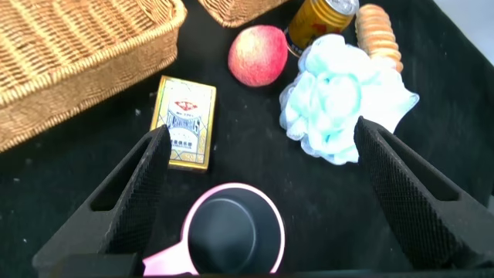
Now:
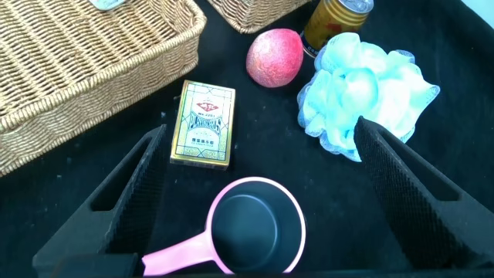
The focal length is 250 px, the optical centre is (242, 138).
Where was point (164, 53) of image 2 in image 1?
[139, 47]
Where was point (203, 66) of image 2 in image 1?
[182, 61]
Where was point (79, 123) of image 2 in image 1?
[40, 121]
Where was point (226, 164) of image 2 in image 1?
[205, 167]
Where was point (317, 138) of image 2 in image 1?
[298, 141]
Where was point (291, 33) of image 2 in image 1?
[276, 32]
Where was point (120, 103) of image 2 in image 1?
[89, 99]
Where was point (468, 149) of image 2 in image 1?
[437, 152]
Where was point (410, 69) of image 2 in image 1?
[392, 77]
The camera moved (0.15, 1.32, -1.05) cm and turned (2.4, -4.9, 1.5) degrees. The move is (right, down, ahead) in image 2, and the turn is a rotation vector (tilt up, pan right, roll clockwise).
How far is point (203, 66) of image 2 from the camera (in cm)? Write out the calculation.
Same point in image 1: (182, 61)
Lens distortion: small
With the camera's turn undone = (182, 61) rotated by (-2.4, 4.9, -1.5) degrees = (203, 75)
Shift in y = 75 - 66 = 9 px, too small to triangulate
Depth by eye ≈ 32.1 cm
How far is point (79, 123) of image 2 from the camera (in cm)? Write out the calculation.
Same point in image 1: (40, 121)
Lens distortion: small
With the camera's turn undone = (40, 121) rotated by (-2.4, 4.9, -1.5) degrees = (73, 137)
Shift in y = 137 - 123 = 14 px
Pixels from centre = 137 - 138 = -1 px
Depth = (focal length * move down - pixels from centre * move ahead) / shift = (250 * 1.32 - (-1) * (-1.05)) / 14 = (330 - 1.05) / 14 = 328.95 / 14 = 23.5 cm
